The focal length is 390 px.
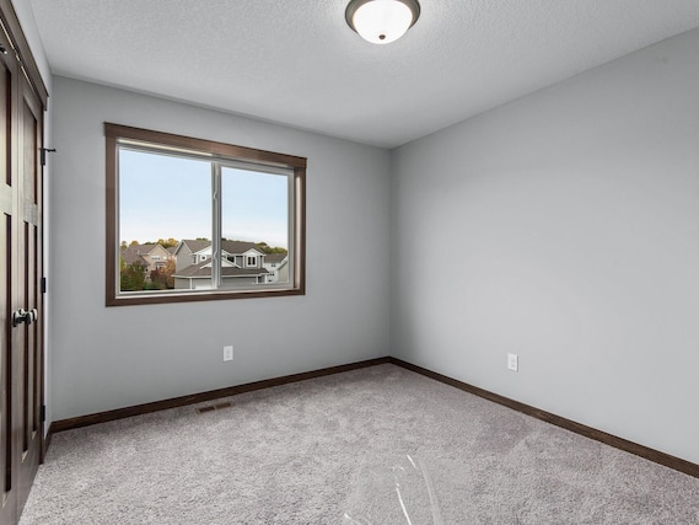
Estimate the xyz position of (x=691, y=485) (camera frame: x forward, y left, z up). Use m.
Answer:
(2.08, -1.78, -1.16)

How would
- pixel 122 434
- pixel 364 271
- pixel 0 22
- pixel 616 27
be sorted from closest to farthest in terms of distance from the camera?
pixel 0 22, pixel 616 27, pixel 122 434, pixel 364 271

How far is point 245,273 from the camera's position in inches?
143

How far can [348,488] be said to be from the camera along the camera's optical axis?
2.00 m

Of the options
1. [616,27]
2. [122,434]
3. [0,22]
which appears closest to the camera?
[0,22]

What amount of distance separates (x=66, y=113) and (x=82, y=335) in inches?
60.5

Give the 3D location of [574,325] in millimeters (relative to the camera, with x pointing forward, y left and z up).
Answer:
(2735, -1548, -432)

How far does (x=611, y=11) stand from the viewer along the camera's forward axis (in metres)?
2.02

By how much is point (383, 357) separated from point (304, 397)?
133 centimetres

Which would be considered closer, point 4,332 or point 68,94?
point 4,332

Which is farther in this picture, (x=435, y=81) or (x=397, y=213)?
(x=397, y=213)

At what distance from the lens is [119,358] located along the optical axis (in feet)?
9.42

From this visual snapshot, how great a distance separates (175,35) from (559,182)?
8.69 feet

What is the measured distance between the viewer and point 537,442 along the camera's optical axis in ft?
8.33

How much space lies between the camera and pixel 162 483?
204 centimetres

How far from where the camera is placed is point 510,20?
2.07m

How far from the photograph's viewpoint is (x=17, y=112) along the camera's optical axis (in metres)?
1.66

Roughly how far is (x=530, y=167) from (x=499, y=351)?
1471 mm

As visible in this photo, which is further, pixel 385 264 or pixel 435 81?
pixel 385 264

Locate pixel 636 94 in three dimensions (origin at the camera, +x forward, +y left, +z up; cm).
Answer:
(240, -174, 102)

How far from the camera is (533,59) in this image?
248 cm

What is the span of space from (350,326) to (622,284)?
7.98ft

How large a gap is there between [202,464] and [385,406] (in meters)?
1.45
